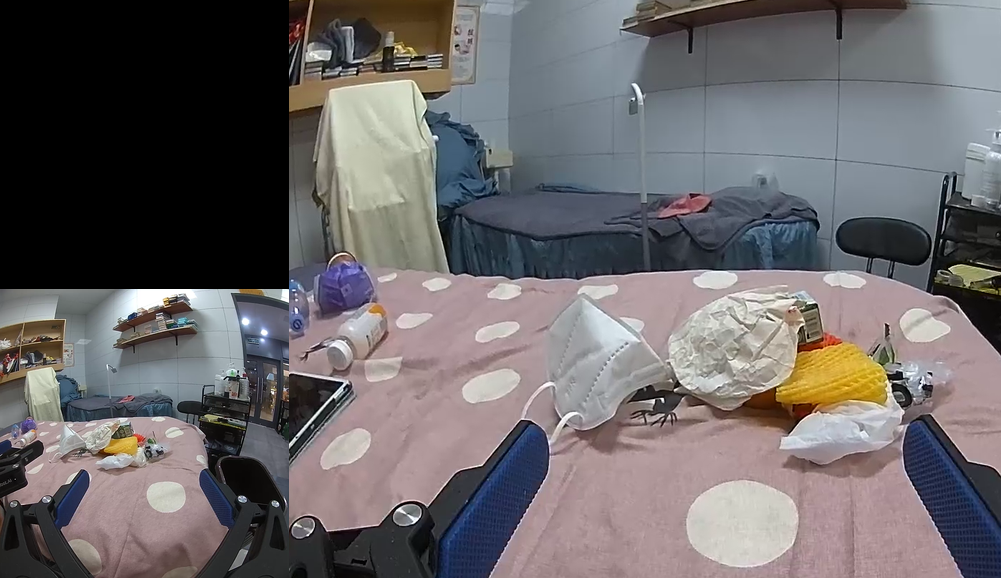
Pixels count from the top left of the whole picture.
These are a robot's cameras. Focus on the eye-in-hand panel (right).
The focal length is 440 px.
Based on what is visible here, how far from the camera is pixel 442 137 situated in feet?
7.764

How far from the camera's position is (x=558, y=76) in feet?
8.038

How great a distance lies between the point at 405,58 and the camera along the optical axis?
1.559m

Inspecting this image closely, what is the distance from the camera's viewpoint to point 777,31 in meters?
1.435

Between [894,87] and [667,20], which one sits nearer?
[894,87]

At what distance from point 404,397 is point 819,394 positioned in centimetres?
44.0

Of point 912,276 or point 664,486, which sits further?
point 912,276

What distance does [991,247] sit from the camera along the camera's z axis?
0.747 meters

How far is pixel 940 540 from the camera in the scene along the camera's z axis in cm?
17.7

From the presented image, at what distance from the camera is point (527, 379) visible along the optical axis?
1.559 ft

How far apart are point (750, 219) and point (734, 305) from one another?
78.4cm

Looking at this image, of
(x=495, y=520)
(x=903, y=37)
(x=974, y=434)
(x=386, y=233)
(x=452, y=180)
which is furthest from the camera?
(x=452, y=180)

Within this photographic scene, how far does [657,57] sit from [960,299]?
5.507 ft

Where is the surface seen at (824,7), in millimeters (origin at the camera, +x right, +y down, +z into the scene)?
(591, -1025, 1252)

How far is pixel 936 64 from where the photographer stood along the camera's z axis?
106.2 centimetres

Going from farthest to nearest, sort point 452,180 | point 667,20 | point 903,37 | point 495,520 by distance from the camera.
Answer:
point 452,180, point 667,20, point 903,37, point 495,520

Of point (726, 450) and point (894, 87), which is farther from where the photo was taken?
point (894, 87)

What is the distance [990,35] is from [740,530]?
153.9 centimetres

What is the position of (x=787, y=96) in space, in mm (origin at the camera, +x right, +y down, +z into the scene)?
(511, -738, 1491)

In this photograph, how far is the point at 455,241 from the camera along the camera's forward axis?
202.3 cm

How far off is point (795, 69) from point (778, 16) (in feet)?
0.796

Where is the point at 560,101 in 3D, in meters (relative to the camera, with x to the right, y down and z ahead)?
(-0.552, -1.127, 2.478)

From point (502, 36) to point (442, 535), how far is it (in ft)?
11.239
